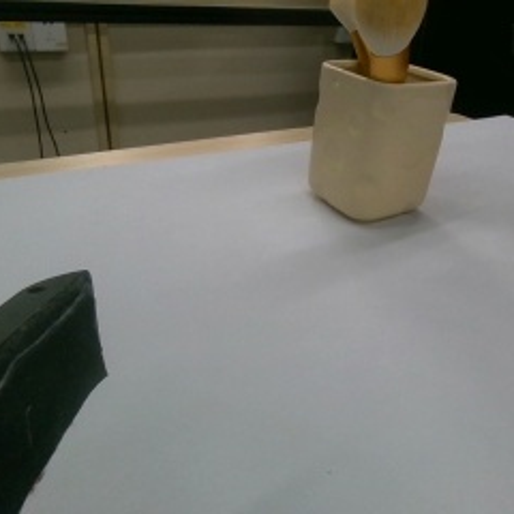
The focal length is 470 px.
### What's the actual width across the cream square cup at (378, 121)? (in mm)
98 mm

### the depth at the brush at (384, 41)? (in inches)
11.3 in

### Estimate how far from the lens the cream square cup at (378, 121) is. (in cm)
32.1 cm

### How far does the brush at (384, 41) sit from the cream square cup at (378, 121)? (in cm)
5.3 cm

